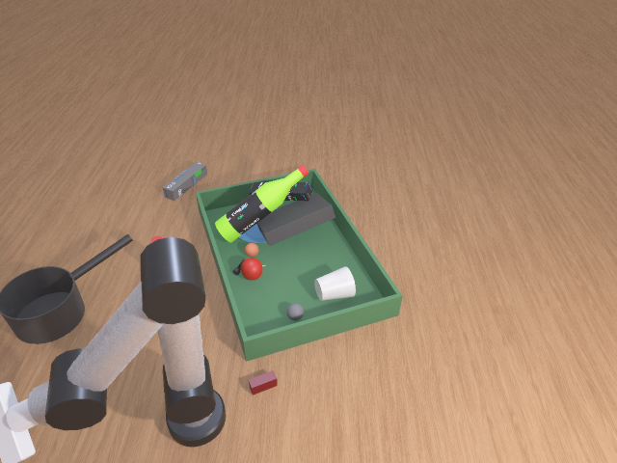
Question: The pot at (47, 295) and the spot at pixel (174, 233): which of them is farther from the lens?
Answer: The spot at pixel (174, 233).

Question: depth of the spot at pixel (150, 75)
(Unit: cm)
Answer: Around 234cm.

Question: How far into the scene is the cup at (335, 285), counting from the camera (cm)?
Answer: Around 119cm.

Question: For the box at (184, 180) and the ball at (295, 312), which is farther from the camera?
Answer: The box.

Question: I'd like to know the distance between the spot at pixel (237, 221) and the box at (184, 180). (Unit: cm)
Answer: Around 36cm.

